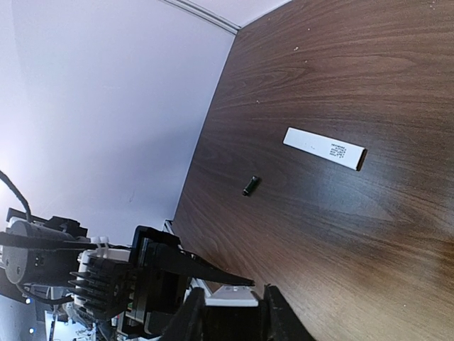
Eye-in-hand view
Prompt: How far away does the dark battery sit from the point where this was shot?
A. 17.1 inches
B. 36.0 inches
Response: A. 17.1 inches

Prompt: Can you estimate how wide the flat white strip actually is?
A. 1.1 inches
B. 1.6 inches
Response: A. 1.1 inches

